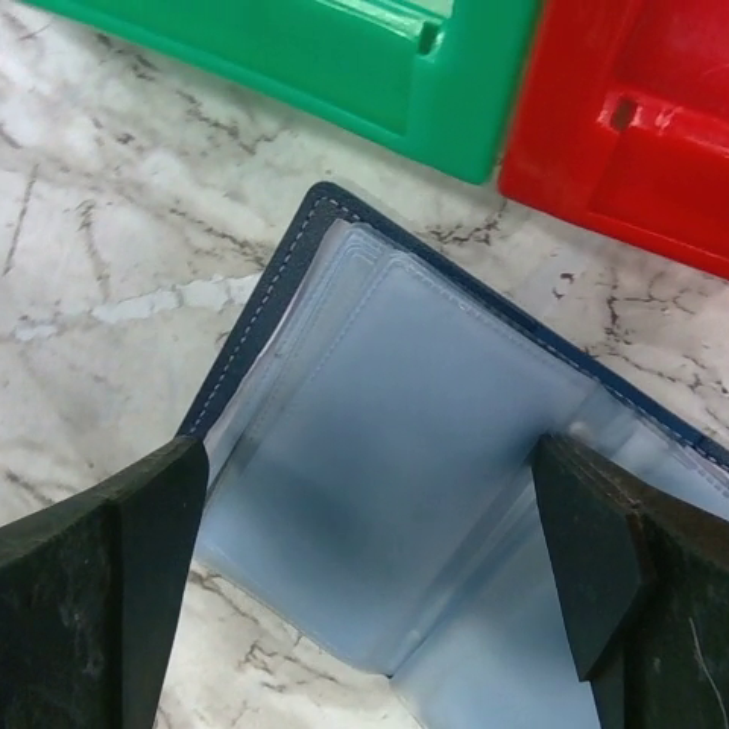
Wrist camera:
lateral offset of the navy bifold card holder at 391,386 from the gripper fingers?
Right 0.4 cm
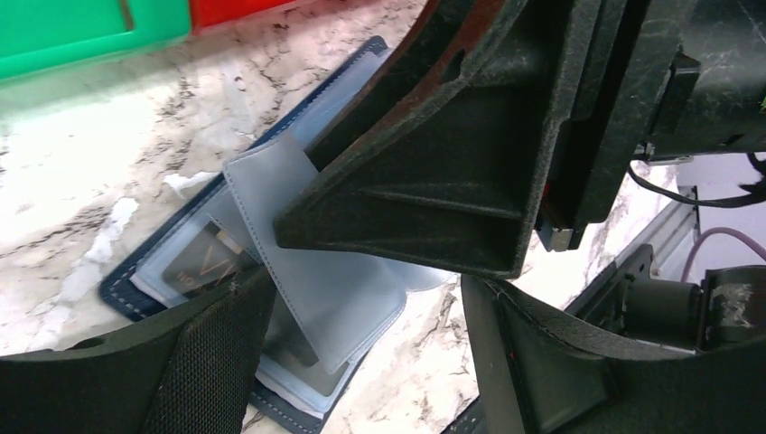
lateral offset of the navy bifold card holder at 214,241 from the gripper fingers?
Left 5.7 cm
